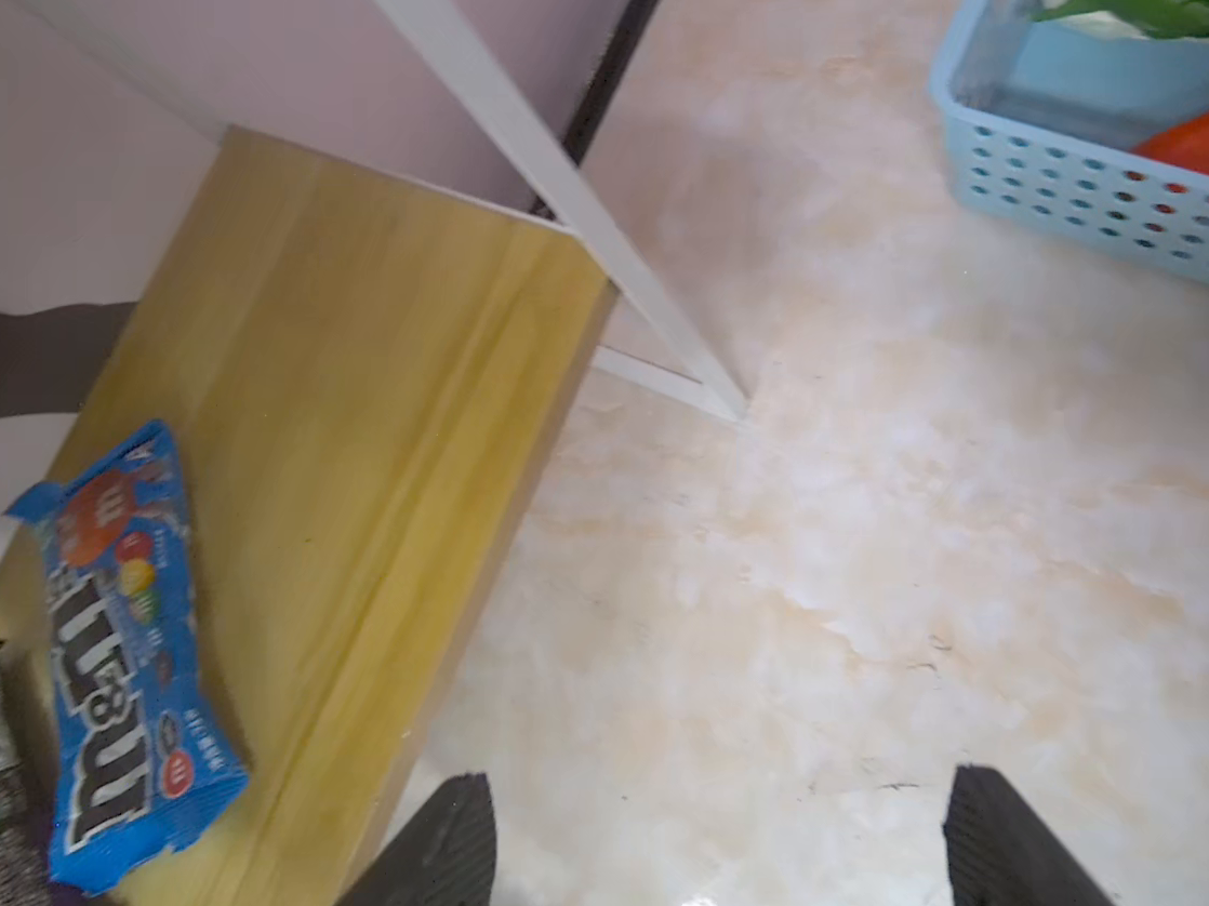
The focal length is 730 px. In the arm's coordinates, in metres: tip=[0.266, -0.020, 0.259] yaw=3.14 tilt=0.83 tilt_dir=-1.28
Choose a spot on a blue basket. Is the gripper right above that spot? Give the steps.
Blue basket: at (1092, 80)
Spot straight below the gripper: (873, 708)
Gap right in the picture ≈ 0.131 m
Gap up in the picture ≈ 0.276 m
Picture right, in the arm's axes = (cos(yaw), sin(yaw)) = (cos(3.14), sin(3.14)) = (-1.000, 0.002)
Picture up, in the arm's axes = (-sin(yaw), cos(yaw)) = (-0.002, -1.000)
Move = gap right × picture right + gap up × picture up = 0.131 × (-1.000, 0.002) + 0.276 × (-0.002, -1.000) = (-0.132, -0.276) m
Target = tip + move = (0.266, -0.020) + (-0.132, -0.276) = (0.134, -0.296) m
Distance to move = √((-0.132)² + (-0.276)²) = 0.306 m
Lined up (within 0.02 m)? 0.306 ≥ 0.02, so no
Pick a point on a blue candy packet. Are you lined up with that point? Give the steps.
Blue candy packet: at (148, 765)
Spot straight below the gripper: (873, 708)
Gap right in the picture ≈ -0.198 m
Gap up in the picture ≈ -0.007 m
Picture right, in the arm's axes = (cos(yaw), sin(yaw)) = (cos(3.14), sin(3.14)) = (-1.000, 0.002)
Picture up, in the arm's axes = (-sin(yaw), cos(yaw)) = (-0.002, -1.000)
Move = gap right × picture right + gap up × picture up = -0.198 × (-1.000, 0.002) + (-0.007) × (-0.002, -1.000) = (0.198, 0.007) m
Target = tip + move = (0.266, -0.020) + (0.198, 0.007) = (0.464, -0.013) m
Distance to move = √(0.198² + 0.007²) = 0.198 m
Lined up (within 0.02 m)? 0.198 ≥ 0.02, so no
